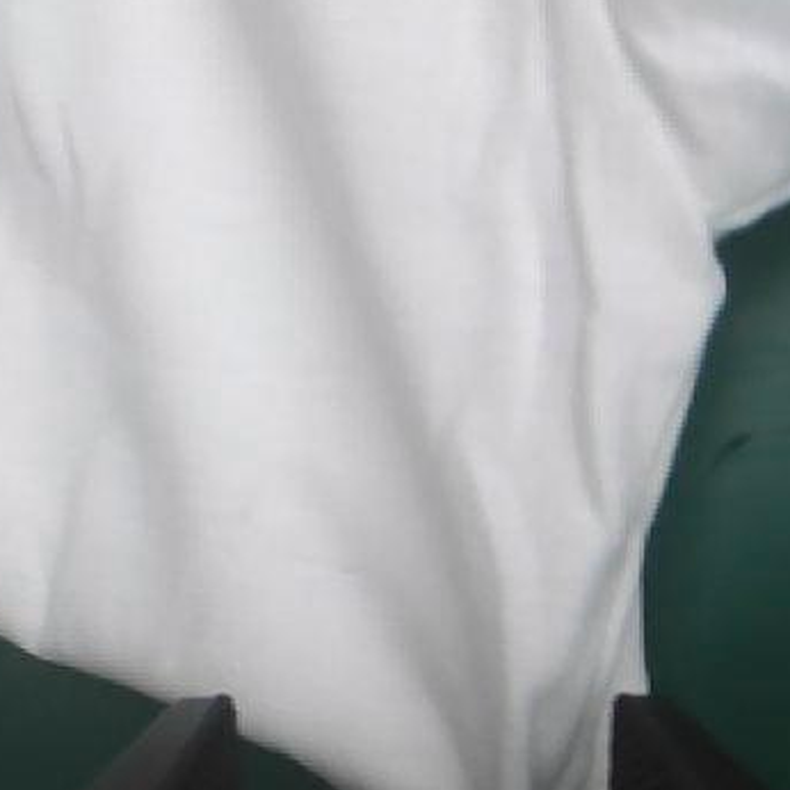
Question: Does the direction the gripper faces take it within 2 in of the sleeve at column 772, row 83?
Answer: no

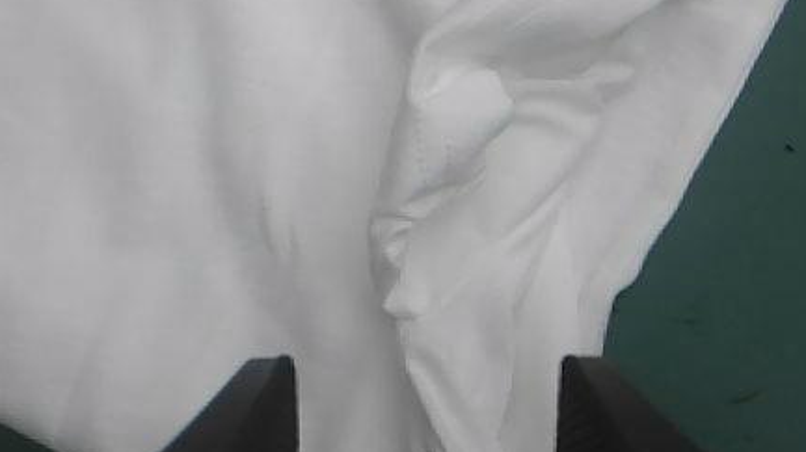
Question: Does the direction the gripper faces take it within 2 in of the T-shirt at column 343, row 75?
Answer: yes

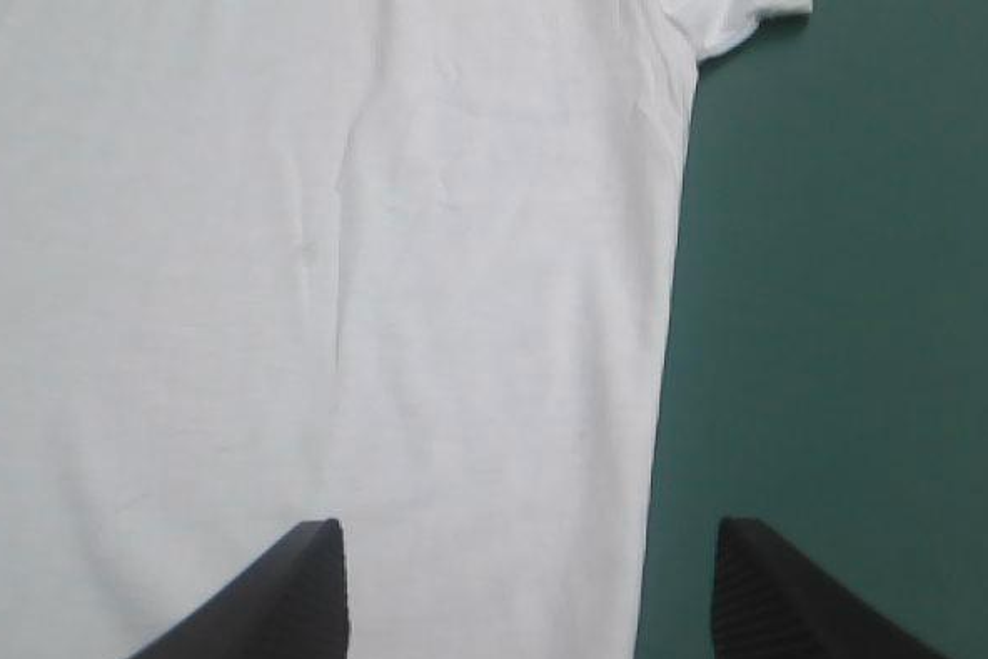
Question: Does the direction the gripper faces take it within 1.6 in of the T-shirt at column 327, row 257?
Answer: no

